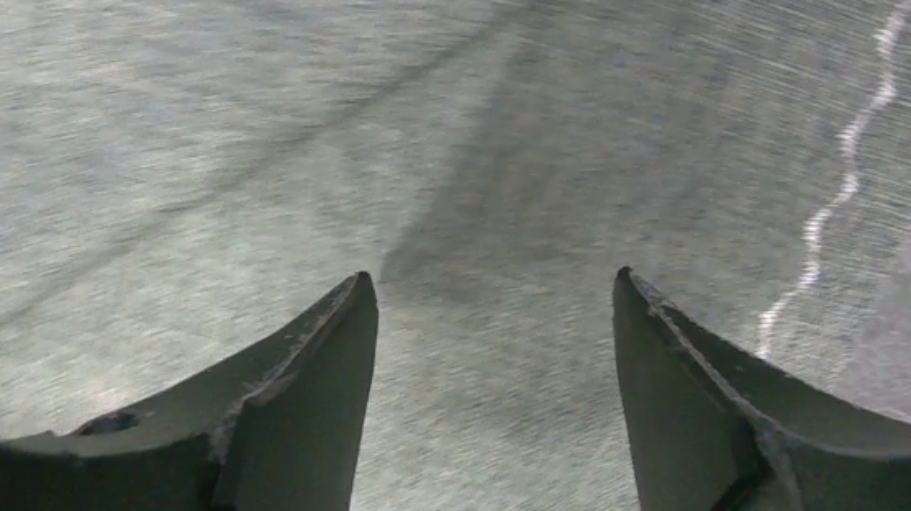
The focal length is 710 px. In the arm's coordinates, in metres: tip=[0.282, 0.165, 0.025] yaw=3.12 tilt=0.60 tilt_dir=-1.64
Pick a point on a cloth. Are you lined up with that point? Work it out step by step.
Cloth: at (487, 56)
Where the gripper would land, going straight down: (491, 262)
Offset right in the picture ≈ -0.001 m
Offset up in the picture ≈ 0.047 m
Picture right, in the arm's axes = (cos(yaw), sin(yaw)) = (cos(3.12), sin(3.12)) = (-1.000, 0.022)
Picture up, in the arm's axes = (-sin(yaw), cos(yaw)) = (-0.022, -1.000)
Move = offset right × picture right + offset up × picture up = -0.001 × (-1.000, 0.022) + 0.047 × (-0.022, -1.000) = (0.000, -0.047) m
Goal = tip + move = (0.282, 0.165) + (0.000, -0.047) = (0.282, 0.118) m
Distance to move = √(0.000² + (-0.047)²) = 0.047 m
Lined up (within 0.02 m)? 0.047 ≥ 0.02, so no
